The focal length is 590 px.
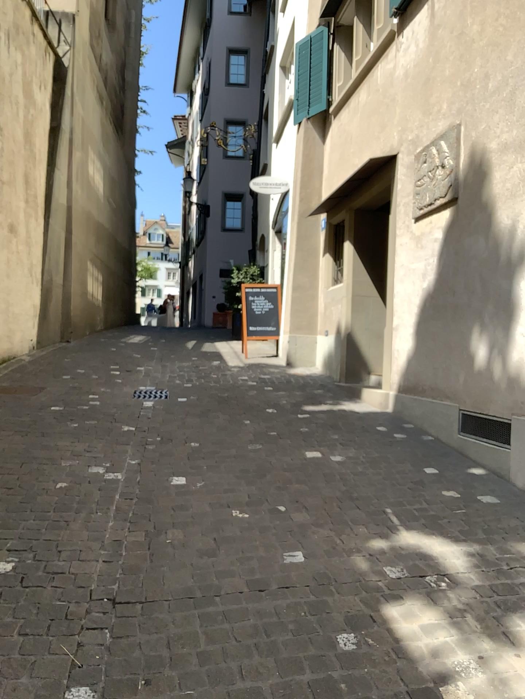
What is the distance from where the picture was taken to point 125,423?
4.87m

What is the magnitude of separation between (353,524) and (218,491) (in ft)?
2.77

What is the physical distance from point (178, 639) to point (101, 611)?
0.35 m

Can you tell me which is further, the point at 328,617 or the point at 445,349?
the point at 445,349

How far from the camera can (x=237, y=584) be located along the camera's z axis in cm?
244

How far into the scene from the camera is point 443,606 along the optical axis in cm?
231

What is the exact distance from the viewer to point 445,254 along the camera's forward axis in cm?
469

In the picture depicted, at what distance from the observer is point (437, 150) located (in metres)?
4.80

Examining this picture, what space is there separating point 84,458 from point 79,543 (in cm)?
124

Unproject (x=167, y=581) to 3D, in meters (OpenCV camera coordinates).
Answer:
(-0.40, 0.98, 2.45)

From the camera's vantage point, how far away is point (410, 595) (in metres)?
2.39

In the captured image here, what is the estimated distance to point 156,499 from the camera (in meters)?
3.32

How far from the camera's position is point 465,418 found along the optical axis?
4383 millimetres

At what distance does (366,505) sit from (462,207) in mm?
2430

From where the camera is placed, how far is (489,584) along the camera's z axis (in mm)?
2494

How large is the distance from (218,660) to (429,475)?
2.24 meters

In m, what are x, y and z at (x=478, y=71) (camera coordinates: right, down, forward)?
(1.57, -2.02, 4.28)

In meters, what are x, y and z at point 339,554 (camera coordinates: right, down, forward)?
(0.35, 0.96, 2.73)

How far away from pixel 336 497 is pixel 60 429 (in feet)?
7.65
